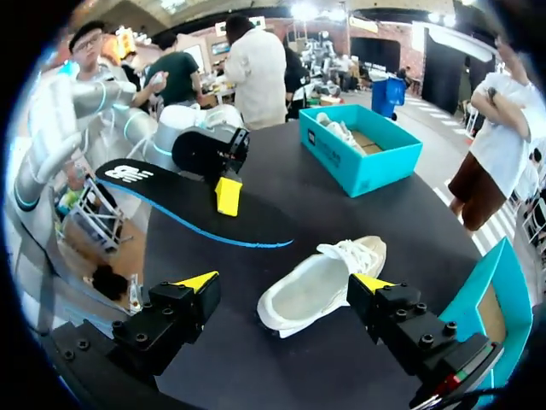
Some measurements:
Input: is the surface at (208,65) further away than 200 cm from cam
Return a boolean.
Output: true
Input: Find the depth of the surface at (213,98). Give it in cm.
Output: around 194.5 cm
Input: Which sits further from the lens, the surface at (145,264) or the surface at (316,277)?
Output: the surface at (145,264)
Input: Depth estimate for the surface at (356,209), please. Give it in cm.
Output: around 46.4 cm
